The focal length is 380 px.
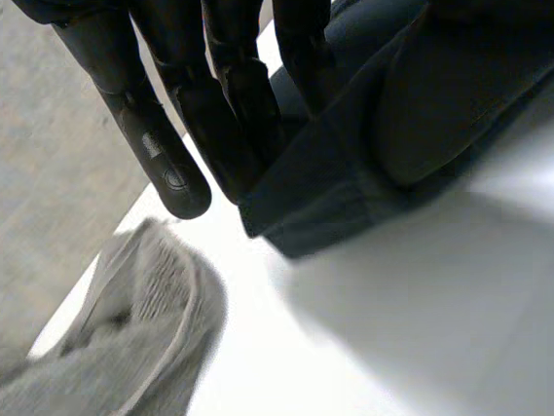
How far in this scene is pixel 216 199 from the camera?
0.998ft

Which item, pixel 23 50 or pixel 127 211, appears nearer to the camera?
pixel 23 50

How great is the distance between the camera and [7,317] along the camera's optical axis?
21.65 inches

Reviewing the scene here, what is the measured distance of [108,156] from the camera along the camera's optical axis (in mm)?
555

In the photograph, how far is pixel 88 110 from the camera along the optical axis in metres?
0.530

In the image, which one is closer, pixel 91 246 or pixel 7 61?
pixel 7 61

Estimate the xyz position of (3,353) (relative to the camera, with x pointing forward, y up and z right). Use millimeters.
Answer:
(559, -212, -399)

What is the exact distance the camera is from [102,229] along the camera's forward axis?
22.64 inches

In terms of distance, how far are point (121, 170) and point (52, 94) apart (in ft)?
0.425

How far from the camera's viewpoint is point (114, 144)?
0.554m

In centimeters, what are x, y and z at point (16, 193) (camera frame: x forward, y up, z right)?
(51.8, 2.0, -35.2)

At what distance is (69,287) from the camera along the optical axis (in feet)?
1.886

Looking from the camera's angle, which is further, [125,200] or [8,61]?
[125,200]

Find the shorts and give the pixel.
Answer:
(332, 178)

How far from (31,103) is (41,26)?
0.097m

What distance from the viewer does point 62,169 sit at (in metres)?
0.534

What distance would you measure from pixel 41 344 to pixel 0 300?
3.34 inches

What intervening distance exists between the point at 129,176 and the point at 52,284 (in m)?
0.195
